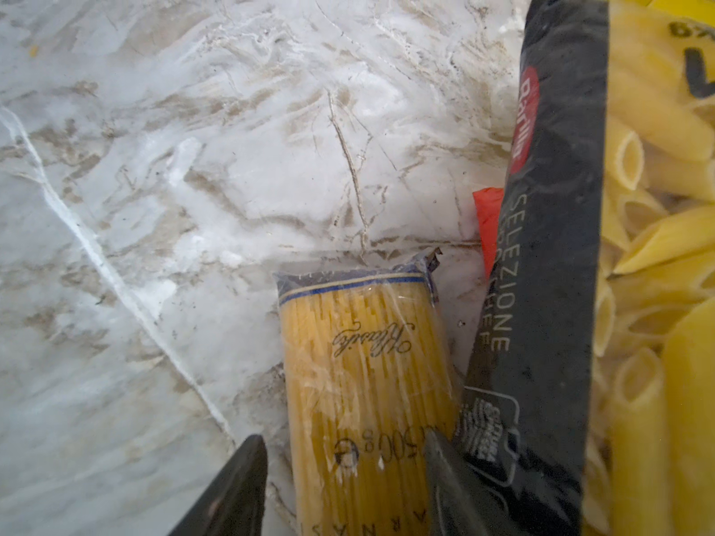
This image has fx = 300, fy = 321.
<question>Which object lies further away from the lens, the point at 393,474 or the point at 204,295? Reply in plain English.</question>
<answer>Looks like the point at 204,295.</answer>
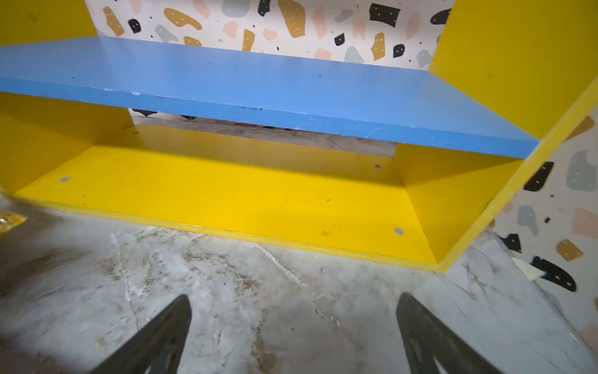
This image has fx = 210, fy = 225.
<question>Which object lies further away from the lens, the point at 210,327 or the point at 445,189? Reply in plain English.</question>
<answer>Looks like the point at 445,189.</answer>
